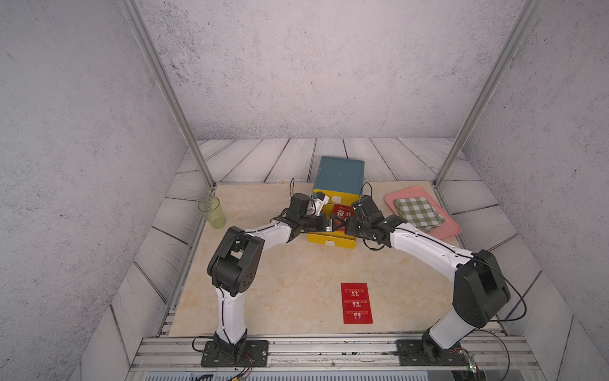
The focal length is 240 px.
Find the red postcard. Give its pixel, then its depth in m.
(356, 305), 0.842 m
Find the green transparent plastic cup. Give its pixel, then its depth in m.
(217, 221), 1.036 m
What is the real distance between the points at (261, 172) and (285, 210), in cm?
49.1
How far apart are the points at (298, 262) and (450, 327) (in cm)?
54.3
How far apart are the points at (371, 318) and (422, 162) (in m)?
0.78
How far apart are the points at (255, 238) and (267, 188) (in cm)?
69.0
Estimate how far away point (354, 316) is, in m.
0.82
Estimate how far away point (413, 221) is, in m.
1.06
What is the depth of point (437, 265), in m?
0.52
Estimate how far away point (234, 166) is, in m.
1.20
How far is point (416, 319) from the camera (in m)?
0.81
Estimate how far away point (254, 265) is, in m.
0.55
